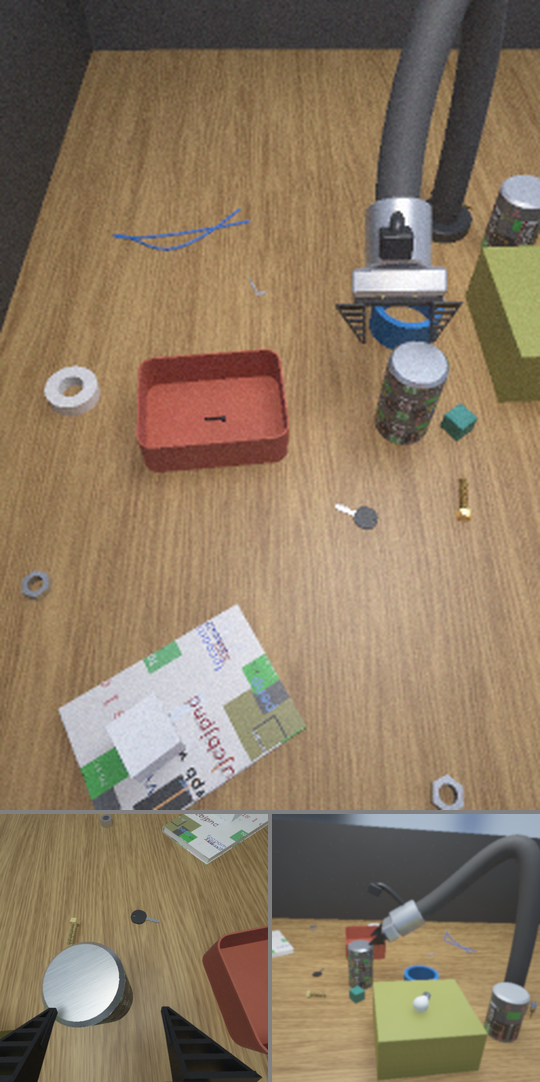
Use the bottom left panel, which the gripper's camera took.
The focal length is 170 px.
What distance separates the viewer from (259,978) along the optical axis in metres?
0.23

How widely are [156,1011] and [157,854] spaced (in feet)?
0.99

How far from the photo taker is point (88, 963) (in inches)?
4.99

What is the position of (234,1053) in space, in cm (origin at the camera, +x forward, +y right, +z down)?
(20.4, 12.1, 12.7)

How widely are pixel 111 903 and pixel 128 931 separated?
67mm

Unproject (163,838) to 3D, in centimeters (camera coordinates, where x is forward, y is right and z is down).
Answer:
(35.7, 6.3, -23.5)

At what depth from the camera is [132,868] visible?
1.074ft

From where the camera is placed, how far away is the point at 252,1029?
0.17 metres

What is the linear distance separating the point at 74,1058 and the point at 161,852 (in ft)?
1.26

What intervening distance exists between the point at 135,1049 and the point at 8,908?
330 mm

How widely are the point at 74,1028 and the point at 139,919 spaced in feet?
0.62

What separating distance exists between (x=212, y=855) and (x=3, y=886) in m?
0.41

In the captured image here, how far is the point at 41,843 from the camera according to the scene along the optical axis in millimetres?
372

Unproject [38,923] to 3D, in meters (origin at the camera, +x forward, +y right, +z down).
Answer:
(0.289, -0.171, -0.043)

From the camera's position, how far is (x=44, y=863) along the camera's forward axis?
0.35 metres

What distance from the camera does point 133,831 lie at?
14.56 inches

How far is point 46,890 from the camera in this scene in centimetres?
31.7

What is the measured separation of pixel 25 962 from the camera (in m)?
0.26
